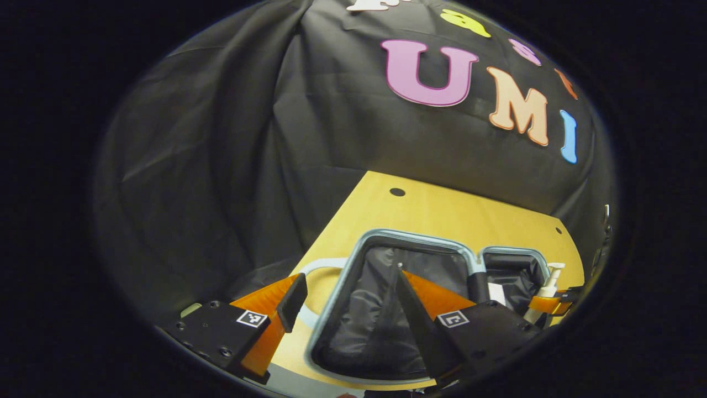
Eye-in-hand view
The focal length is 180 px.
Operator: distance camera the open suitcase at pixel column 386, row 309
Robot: Somewhere near 0.212 meters.
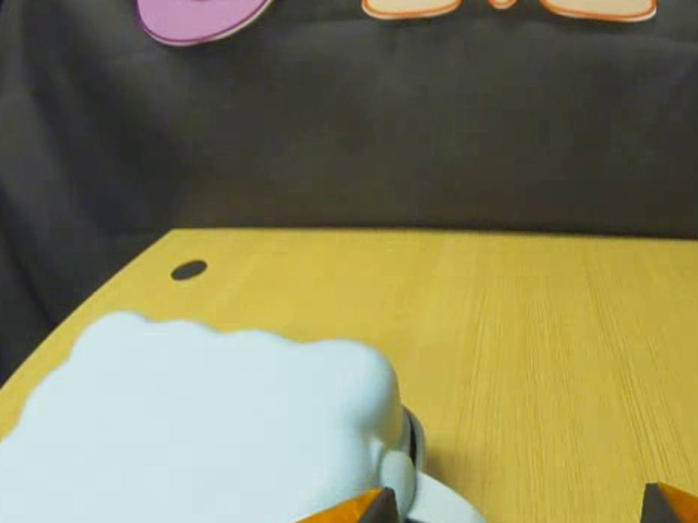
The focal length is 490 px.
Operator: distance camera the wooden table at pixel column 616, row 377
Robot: Somewhere near 0.353 meters.
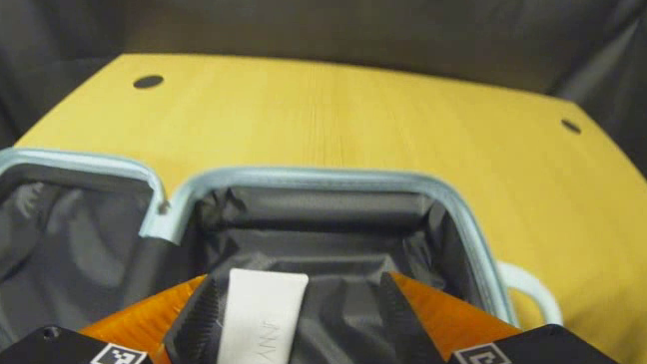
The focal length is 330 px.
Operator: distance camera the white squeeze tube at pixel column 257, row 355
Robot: Somewhere near 0.185 meters.
